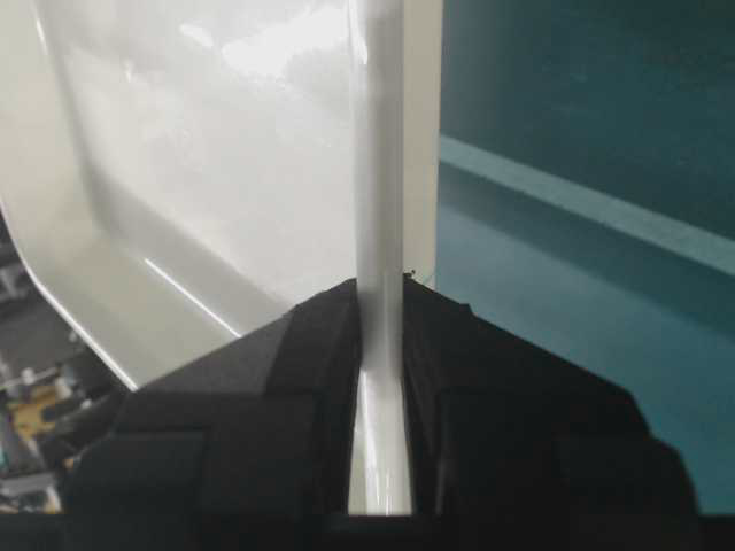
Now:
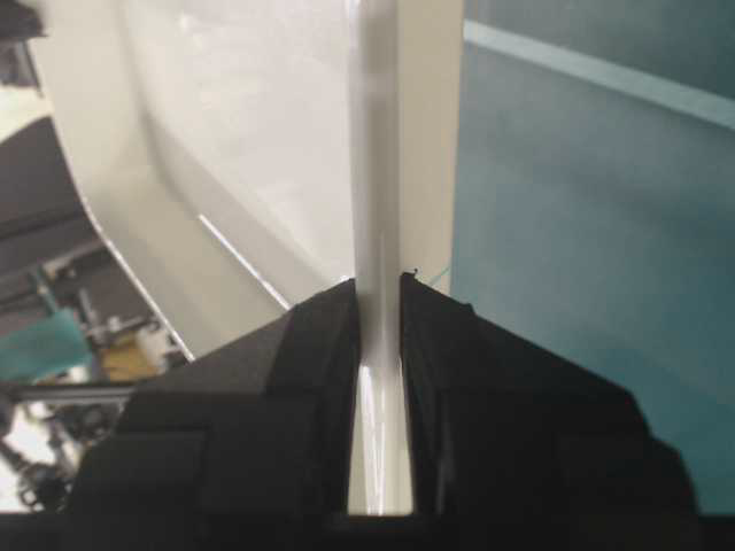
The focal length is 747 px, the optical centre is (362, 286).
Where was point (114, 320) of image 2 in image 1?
[27, 373]
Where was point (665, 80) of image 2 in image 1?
[486, 154]
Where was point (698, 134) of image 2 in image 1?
[525, 213]
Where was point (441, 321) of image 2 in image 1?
on the gripper
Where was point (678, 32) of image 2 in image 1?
[493, 103]
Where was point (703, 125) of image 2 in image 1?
[528, 204]
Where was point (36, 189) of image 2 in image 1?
out of view
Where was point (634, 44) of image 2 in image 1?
[452, 114]
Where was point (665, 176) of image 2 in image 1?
[498, 256]
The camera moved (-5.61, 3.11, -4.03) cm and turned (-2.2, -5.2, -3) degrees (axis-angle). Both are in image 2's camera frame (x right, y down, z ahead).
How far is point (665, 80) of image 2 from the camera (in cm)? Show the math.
In image 1: (486, 154)
Lens distortion: small
With the camera's turn undone = (486, 154) rotated by (2.2, 5.2, 3) degrees = (566, 130)
Parallax in x = 566 − 665 = -99 px
Pixels from centre = 566 − 362 = 204 px
Depth = (focal length × move right − pixels from centre × move ahead) / parallax = (747 × (-5.61) − 204 × (-4.03)) / (-99) = (-4190.67 − (-822.12)) / (-99) = -3368.55 / (-99) = 34.0 cm
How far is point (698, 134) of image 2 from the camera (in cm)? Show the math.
In image 1: (525, 213)
Lens distortion: small
With the camera's turn undone = (525, 213) rotated by (2.2, 5.2, 3) degrees = (603, 192)
Parallax in x = 603 − 698 = -95 px
Pixels from centre = 603 − 362 = 241 px
Depth = (focal length × move right − pixels from centre × move ahead) / parallax = (747 × (-5.61) − 241 × (-4.03)) / (-95) = (-4190.67 − (-971.23)) / (-95) = -3219.44 / (-95) = 33.9 cm
